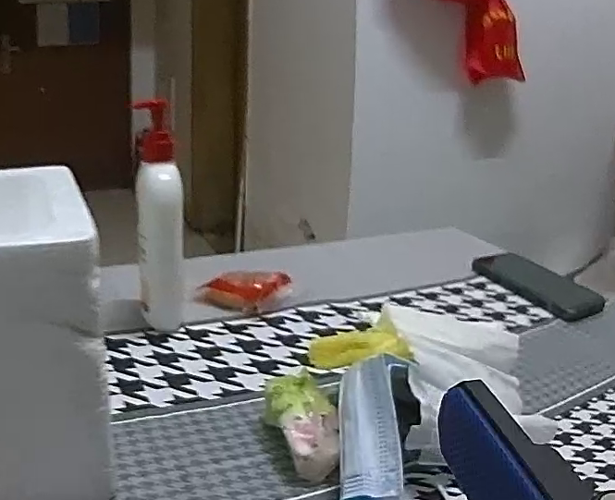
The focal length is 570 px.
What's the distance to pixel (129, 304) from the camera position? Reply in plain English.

About 54 cm from the camera.

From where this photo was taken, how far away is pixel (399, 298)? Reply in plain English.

Maybe 59 cm.

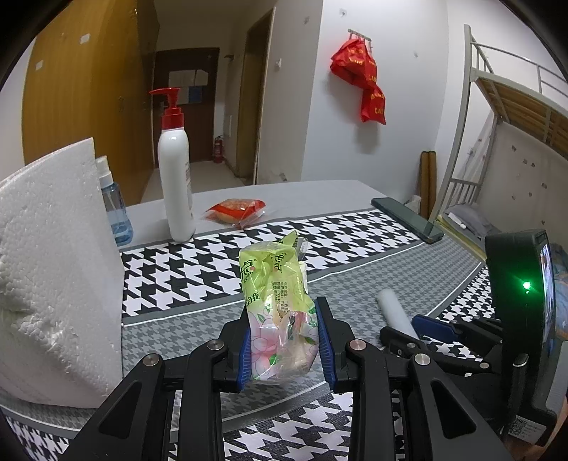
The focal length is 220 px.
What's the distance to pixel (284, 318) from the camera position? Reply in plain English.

About 10 cm from the camera.

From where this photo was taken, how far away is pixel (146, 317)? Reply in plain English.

Maybe 17 cm.

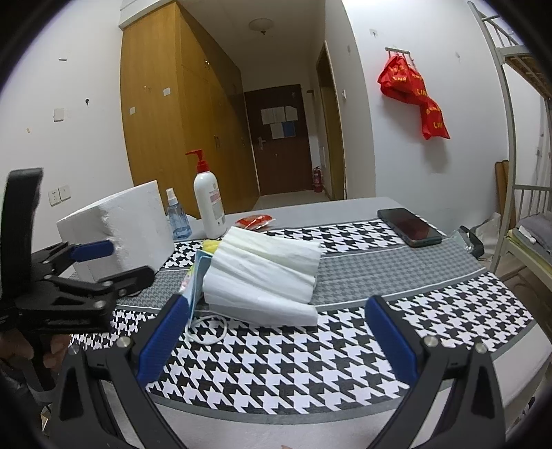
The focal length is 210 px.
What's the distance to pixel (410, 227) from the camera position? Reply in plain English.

About 34 cm from the camera.

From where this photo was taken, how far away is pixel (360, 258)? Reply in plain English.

Maybe 30 cm.

